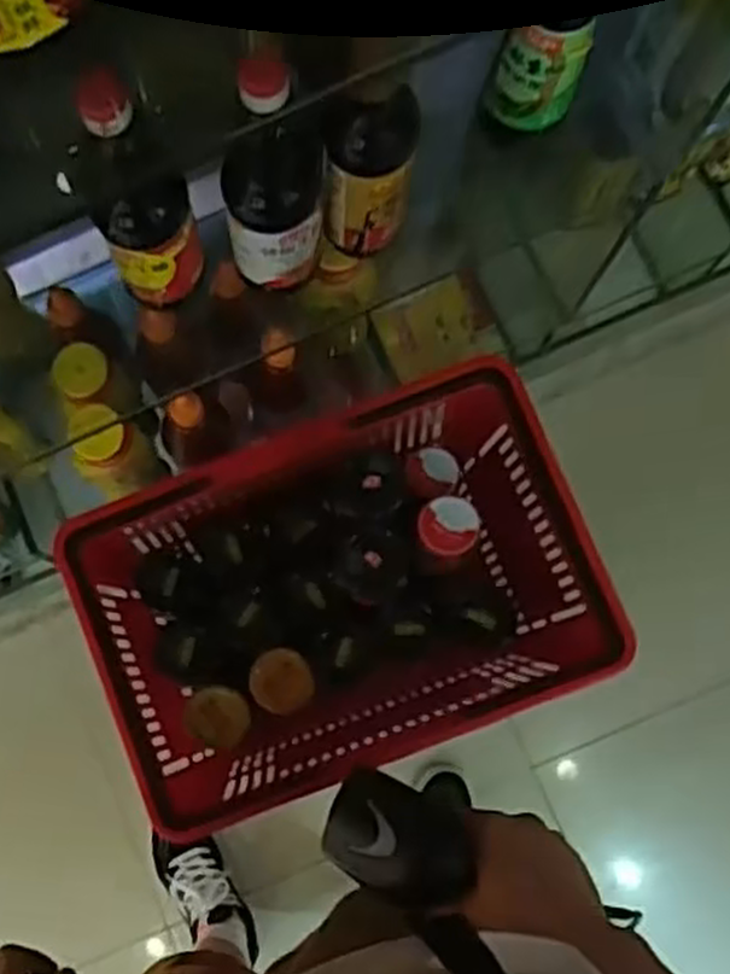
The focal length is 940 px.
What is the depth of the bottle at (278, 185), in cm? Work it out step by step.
Edge pixels: (272, 52), (271, 291)
Real size ≈ 16.7 cm
Size in pixels = √((272 - 271)² + (291 - 52)²) = 239 px
Depth = focal length · real size / size in pixels = 940 · 16.7 / 239 = 65.7 cm
